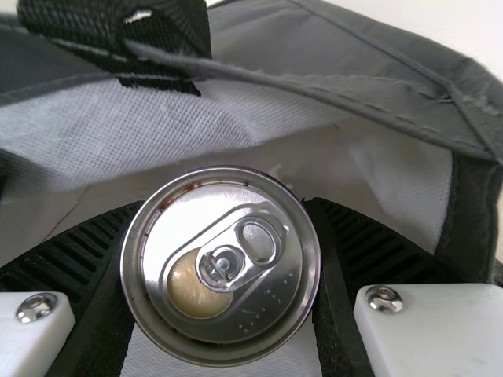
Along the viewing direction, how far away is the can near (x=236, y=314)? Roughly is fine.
8 centimeters from the camera.
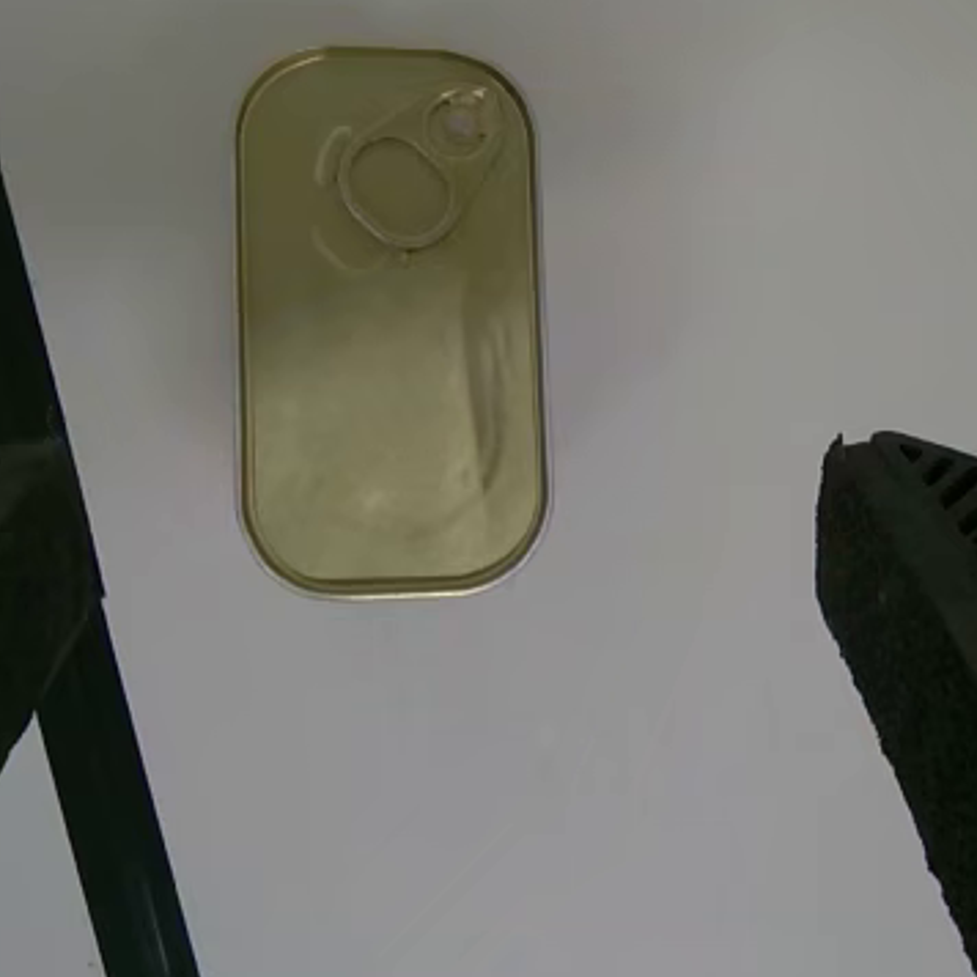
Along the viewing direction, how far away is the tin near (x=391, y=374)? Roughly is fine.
20 centimeters from the camera.
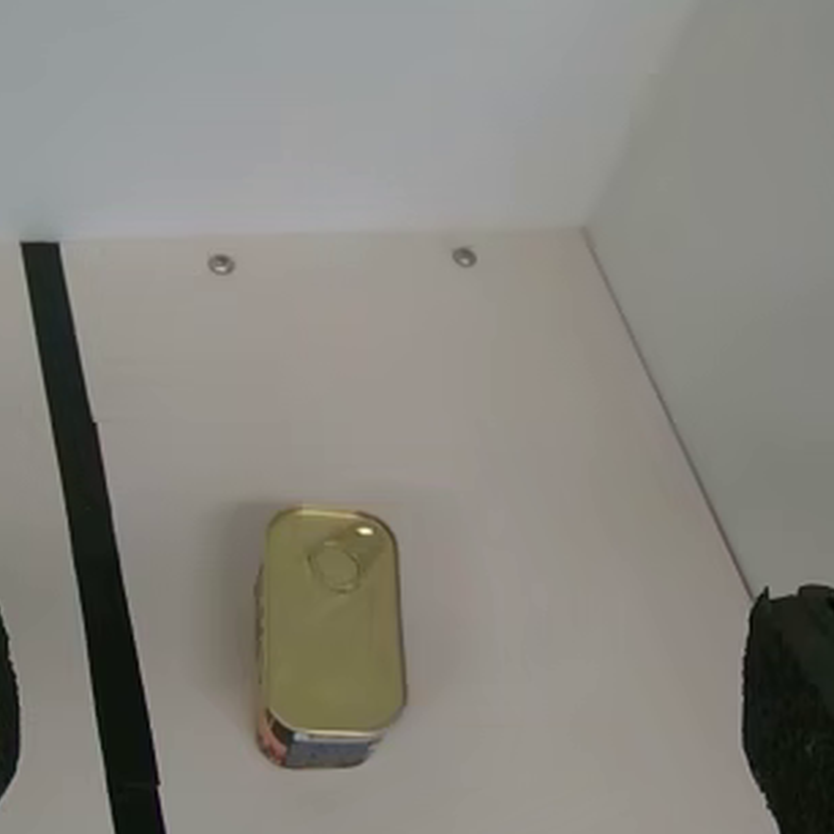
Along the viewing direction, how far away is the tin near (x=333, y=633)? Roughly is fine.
43 centimeters from the camera.
